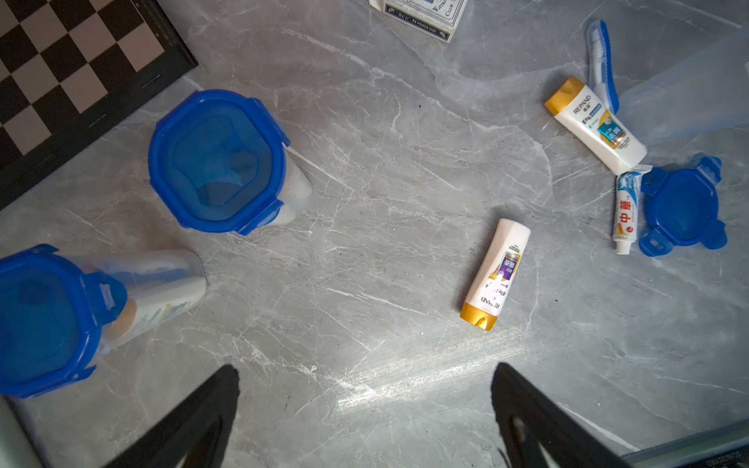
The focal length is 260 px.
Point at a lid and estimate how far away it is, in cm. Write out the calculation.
Position in the image: (217, 158)
Edge pixels: (149, 153), (285, 169)
Size in the image = √((285 - 149)² + (169 - 153)²) = 137 px
Real size ≈ 8.6 cm
Distance from the camera = focal length · real size / size in the image = 260 · 8.6 / 137 = 16.3 cm
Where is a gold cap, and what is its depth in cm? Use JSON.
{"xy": [573, 85], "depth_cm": 29.6}
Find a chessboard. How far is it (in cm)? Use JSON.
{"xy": [89, 55], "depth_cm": 27.2}
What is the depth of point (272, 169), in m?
0.169
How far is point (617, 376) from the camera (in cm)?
31.8
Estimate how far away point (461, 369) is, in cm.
31.5
